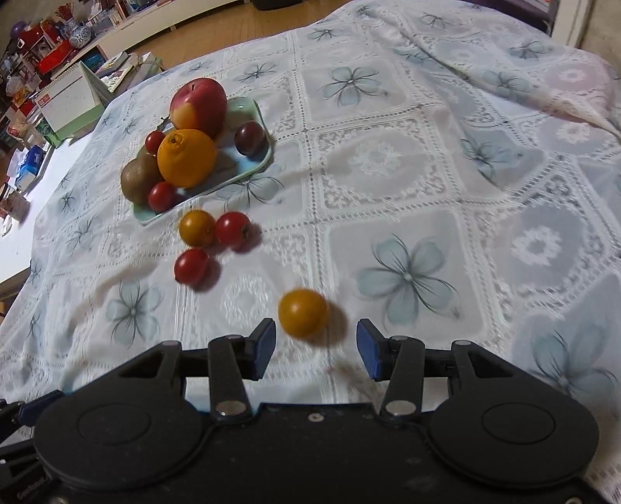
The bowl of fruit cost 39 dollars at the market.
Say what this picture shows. A two-fingered black gripper reaches over a patterned tablecloth holding small round tomatoes and a plate of fruit.
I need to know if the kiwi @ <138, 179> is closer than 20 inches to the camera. yep
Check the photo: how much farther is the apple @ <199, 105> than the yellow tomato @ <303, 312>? approximately 3.3 inches
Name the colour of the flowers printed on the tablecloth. The flowers on the tablecloth are grey-blue.
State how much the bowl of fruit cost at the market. The bowl of fruit cost 39 dollars.
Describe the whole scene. A black gripper with two fingers is held over a table covered by a pale floral, lace-patterned cloth. Several small red and yellow-orange tomatoes lie on the cloth, near a light green plate piled with assorted fruit. Cluttered household items and a wooden floor are visible in the background.
